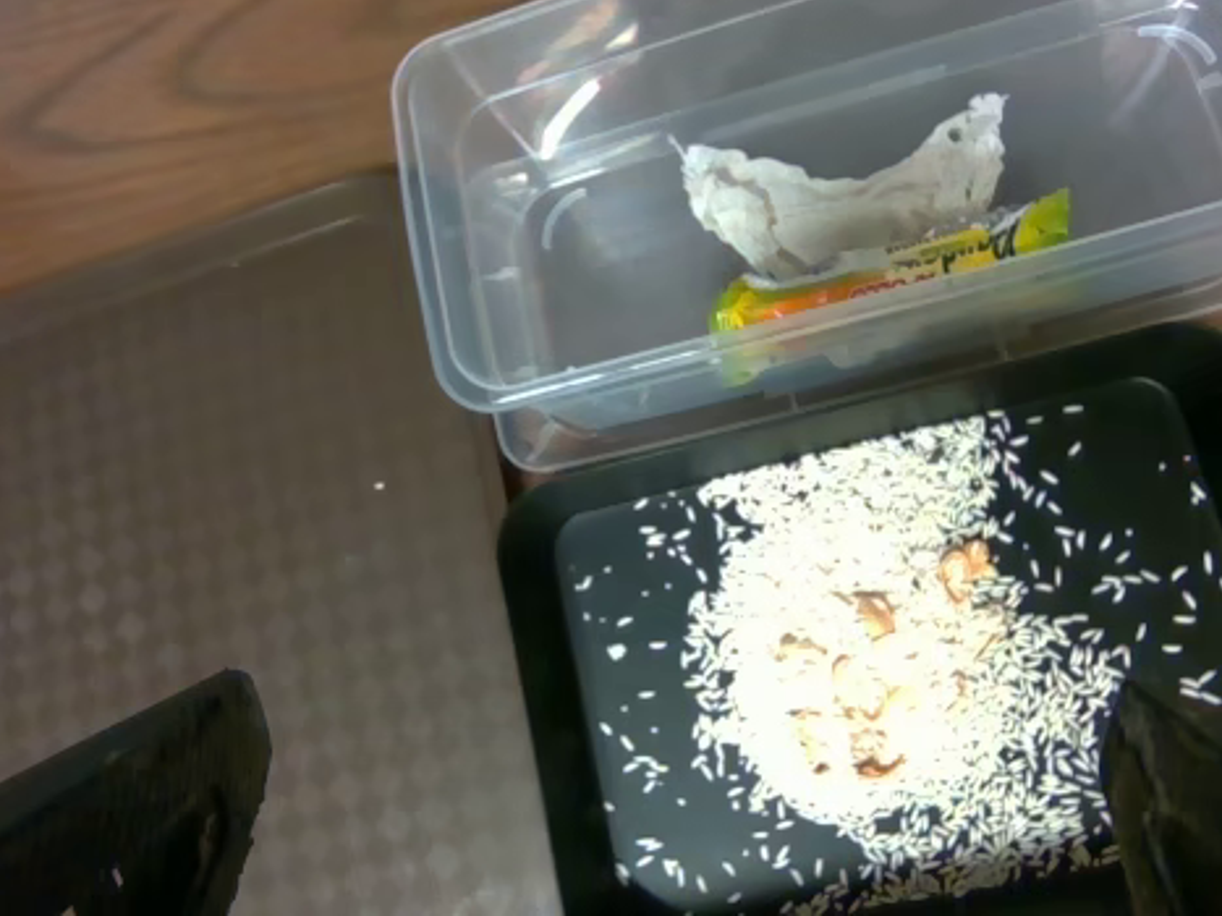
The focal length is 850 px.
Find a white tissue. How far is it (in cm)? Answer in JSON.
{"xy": [788, 218], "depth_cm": 33.0}
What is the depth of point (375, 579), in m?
0.359
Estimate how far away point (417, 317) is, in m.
0.377
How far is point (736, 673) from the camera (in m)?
0.329
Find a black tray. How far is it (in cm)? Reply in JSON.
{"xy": [1184, 367], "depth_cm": 30.8}
